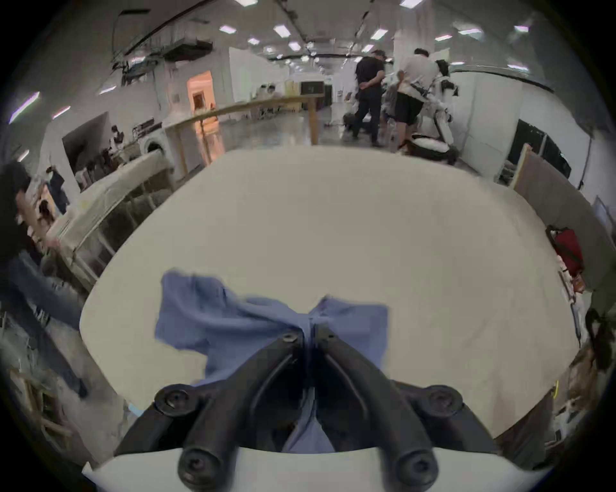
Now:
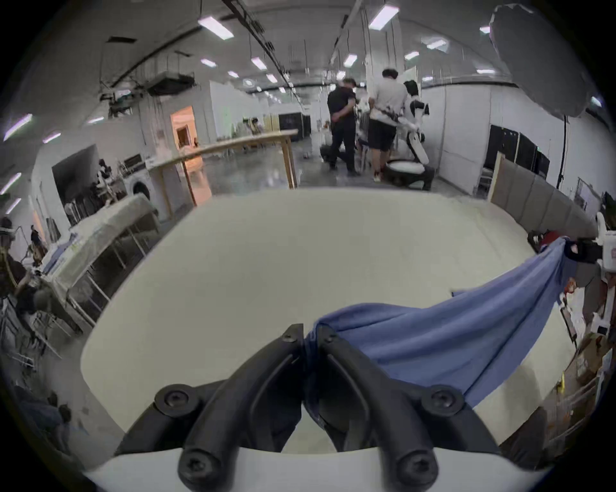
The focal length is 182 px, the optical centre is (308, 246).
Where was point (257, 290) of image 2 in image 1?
[289, 231]
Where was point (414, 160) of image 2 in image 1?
[438, 139]
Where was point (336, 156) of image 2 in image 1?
[359, 126]
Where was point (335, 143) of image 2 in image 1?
[360, 112]
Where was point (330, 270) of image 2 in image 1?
[367, 219]
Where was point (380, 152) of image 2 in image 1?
[406, 126]
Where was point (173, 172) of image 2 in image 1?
[190, 132]
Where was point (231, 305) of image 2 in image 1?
[260, 245]
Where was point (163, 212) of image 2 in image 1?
[178, 172]
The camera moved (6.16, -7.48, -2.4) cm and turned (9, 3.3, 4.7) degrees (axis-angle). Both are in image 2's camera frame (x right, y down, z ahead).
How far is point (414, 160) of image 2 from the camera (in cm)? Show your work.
In image 1: (438, 139)
Lens distortion: too large to triangulate
Depth ~ 215.2 cm
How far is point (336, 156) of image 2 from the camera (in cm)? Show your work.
In image 1: (359, 126)
Lens distortion: too large to triangulate
Depth ~ 282.8 cm
